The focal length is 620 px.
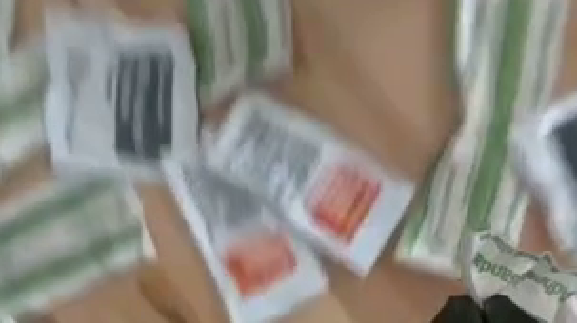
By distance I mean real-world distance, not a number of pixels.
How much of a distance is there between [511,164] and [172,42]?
11.7 centimetres

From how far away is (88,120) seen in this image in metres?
0.230

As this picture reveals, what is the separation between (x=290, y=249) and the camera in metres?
0.201

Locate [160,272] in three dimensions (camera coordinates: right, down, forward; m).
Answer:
(-0.042, 0.038, 0.221)

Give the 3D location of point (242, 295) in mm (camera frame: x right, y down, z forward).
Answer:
(-14, 44, 208)

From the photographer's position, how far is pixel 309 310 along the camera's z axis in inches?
7.83

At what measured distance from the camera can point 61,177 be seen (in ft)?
0.773

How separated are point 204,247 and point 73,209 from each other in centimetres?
5.1

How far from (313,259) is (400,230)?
0.031 metres

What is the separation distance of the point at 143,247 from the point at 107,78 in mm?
58

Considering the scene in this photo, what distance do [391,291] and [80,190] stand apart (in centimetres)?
11.4

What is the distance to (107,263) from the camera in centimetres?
22.9

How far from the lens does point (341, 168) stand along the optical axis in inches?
7.64

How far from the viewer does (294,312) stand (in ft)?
0.660

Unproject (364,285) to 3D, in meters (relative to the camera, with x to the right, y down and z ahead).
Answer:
(0.024, 0.039, 0.191)

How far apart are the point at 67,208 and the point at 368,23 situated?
12.4 cm

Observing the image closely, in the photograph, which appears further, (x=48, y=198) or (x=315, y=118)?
(x=48, y=198)

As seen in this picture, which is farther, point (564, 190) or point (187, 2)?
point (187, 2)

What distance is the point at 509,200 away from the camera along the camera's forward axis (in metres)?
0.171

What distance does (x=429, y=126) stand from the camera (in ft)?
0.597

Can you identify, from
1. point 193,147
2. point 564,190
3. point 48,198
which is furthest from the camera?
point 48,198

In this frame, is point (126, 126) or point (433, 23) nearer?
point (433, 23)

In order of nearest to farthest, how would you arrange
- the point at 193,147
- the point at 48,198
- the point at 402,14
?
the point at 402,14
the point at 193,147
the point at 48,198
